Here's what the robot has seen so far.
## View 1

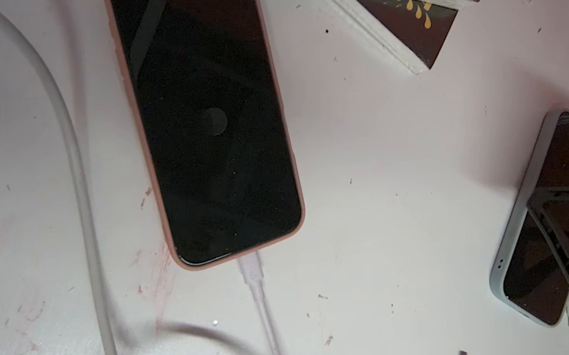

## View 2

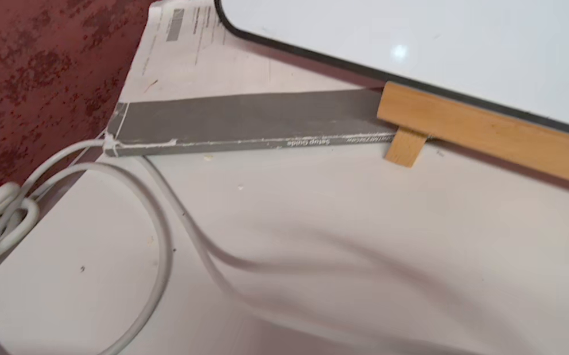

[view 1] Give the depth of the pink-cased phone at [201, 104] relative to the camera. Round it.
about 19 cm
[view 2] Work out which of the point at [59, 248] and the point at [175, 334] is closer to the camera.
the point at [175, 334]
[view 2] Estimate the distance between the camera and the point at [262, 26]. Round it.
about 26 cm
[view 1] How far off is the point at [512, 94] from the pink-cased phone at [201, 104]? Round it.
about 24 cm
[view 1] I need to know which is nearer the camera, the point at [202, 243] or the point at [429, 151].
the point at [202, 243]
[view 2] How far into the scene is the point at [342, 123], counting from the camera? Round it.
about 27 cm
